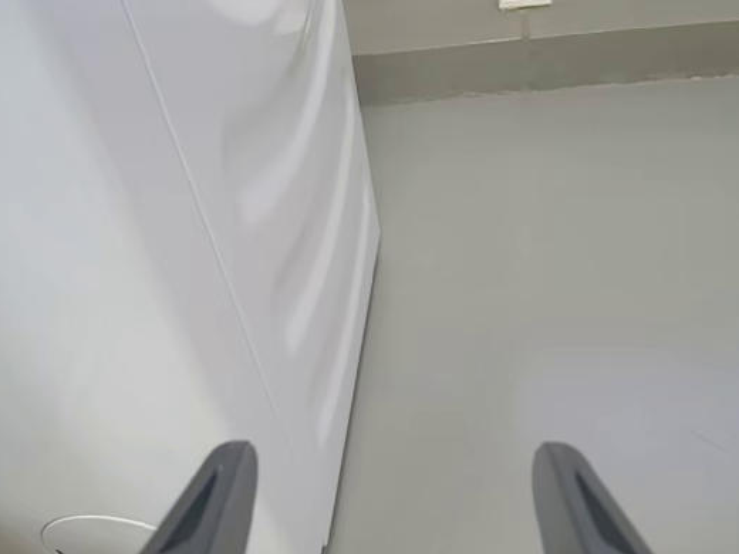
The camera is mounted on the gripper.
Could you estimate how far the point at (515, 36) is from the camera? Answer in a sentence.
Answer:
The camera depth at the point at (515, 36) is 37.4 in.
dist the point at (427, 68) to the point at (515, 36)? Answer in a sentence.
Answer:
The point at (427, 68) and the point at (515, 36) sit about 4.8 in from each other.
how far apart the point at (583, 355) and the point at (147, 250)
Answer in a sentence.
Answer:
The distance from the point at (583, 355) to the point at (147, 250) is 16.7 in.
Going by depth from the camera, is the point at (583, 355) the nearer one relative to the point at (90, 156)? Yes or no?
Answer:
no
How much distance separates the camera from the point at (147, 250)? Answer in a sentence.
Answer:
The photo places the point at (147, 250) at a depth of 10.0 in.
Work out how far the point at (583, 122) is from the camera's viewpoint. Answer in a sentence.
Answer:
The range from the camera to the point at (583, 122) is 35.0 in.
